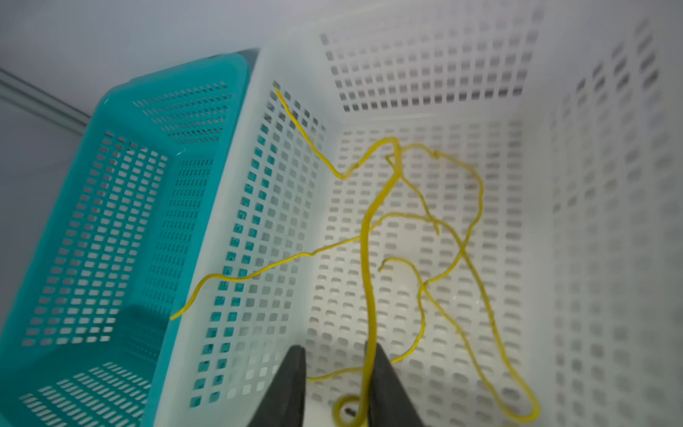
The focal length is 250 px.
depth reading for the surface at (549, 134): 20.7 centimeters
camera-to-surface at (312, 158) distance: 26.5 centimeters
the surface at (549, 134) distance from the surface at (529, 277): 10.6 centimeters
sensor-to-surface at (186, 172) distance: 37.5 centimeters
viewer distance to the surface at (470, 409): 18.7 centimeters
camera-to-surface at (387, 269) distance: 23.2 centimeters
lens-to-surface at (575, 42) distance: 17.6 centimeters
